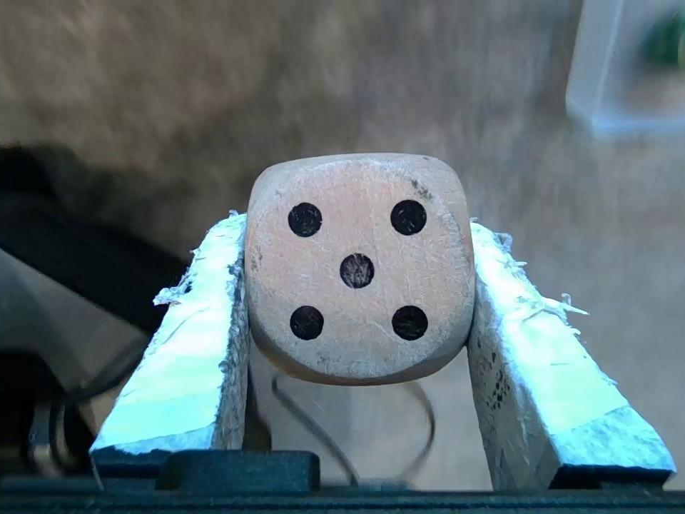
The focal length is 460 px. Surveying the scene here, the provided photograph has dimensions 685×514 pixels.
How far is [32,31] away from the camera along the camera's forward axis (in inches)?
18.31

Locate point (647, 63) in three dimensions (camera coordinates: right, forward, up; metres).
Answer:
(0.333, 0.524, 0.212)

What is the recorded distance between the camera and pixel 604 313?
67.9 centimetres

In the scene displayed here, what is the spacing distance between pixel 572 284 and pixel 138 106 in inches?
23.57

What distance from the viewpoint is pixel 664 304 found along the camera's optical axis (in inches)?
27.02

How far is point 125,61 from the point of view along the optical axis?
48.4 cm

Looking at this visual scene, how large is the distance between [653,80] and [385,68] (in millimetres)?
302

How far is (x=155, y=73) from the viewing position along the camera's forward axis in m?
0.49

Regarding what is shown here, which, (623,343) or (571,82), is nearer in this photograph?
(571,82)

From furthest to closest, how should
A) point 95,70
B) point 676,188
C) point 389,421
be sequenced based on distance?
point 389,421, point 676,188, point 95,70

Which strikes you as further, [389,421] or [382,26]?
[389,421]

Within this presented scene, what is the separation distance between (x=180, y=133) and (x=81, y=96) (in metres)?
0.11

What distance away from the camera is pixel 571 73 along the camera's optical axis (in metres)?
0.52

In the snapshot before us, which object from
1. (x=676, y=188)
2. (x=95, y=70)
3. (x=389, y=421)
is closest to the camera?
(x=95, y=70)

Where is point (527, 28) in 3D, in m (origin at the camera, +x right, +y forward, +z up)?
(0.195, 0.498, 0.241)

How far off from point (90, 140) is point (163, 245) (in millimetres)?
149

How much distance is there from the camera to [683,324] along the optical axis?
0.71 metres

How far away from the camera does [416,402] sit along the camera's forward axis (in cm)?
74.8

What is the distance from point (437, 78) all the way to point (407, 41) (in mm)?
51

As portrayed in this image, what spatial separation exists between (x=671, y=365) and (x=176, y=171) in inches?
30.99

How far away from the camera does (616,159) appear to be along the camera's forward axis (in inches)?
22.54

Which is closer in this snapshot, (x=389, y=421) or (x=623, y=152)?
(x=623, y=152)

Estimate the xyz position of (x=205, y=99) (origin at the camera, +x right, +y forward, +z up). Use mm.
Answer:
(-153, 506, 175)
